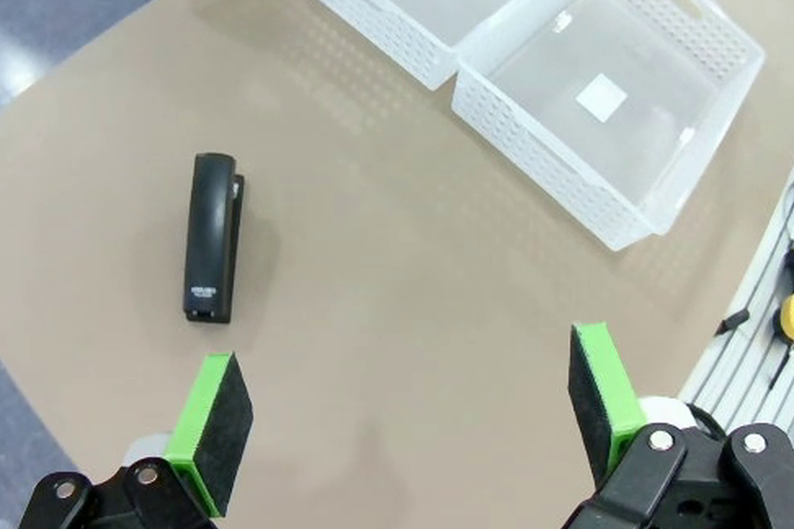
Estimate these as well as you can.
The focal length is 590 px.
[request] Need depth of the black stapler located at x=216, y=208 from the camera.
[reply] 40.1 centimeters.
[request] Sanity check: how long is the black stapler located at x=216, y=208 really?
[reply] 11.6 centimeters.
